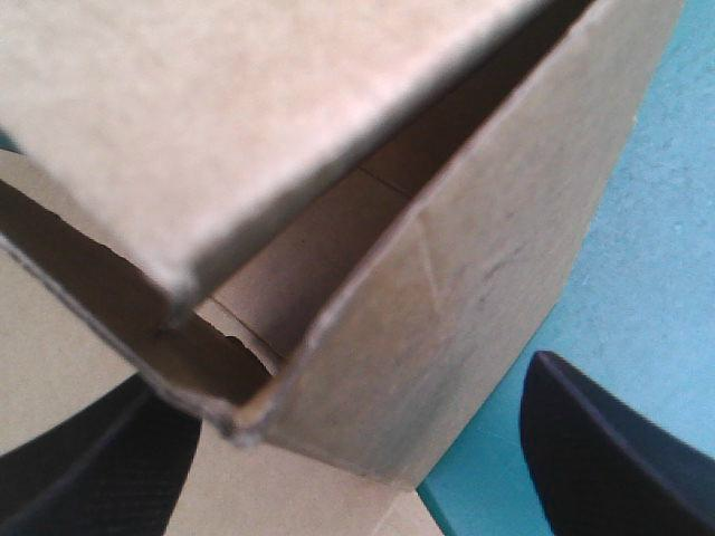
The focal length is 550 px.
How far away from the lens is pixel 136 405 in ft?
0.300

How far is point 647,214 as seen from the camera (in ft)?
0.771

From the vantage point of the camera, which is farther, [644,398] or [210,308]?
[210,308]

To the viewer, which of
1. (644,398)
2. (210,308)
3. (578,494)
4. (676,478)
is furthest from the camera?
(210,308)

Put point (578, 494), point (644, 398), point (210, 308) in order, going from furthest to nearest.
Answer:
1. point (210, 308)
2. point (644, 398)
3. point (578, 494)

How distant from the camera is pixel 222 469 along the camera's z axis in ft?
0.817

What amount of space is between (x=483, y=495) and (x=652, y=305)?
102mm

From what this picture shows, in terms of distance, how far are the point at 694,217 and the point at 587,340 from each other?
0.068 m

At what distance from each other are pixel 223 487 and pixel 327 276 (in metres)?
0.104

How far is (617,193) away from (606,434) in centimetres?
17.8

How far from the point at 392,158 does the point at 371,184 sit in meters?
0.016

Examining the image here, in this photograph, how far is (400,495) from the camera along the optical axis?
0.227 meters

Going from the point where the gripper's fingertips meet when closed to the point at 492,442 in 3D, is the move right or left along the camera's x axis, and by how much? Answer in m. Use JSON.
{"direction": "right", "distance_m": 0.053}

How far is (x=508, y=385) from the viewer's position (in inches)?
8.97

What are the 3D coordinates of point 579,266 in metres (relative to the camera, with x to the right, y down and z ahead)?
(0.094, 0.010, 0.234)

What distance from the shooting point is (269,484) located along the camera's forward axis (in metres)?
0.242

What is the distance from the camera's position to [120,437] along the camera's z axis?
0.275 ft

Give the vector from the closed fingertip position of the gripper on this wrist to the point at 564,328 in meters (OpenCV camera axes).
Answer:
(0.085, 0.004, 0.106)

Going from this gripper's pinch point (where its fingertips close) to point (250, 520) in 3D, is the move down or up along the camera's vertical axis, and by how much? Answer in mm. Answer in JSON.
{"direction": "down", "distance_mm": 88}

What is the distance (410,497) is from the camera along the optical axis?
0.225 meters

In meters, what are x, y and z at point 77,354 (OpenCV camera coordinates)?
(-0.146, 0.059, 0.292)

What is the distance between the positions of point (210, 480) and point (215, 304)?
0.079 m

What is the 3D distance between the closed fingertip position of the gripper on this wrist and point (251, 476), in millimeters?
149

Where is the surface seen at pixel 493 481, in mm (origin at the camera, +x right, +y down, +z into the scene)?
(54, 95, 220)

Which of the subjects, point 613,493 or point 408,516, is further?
point 408,516

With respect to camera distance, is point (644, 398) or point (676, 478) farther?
point (644, 398)

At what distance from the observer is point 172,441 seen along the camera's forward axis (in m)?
0.105
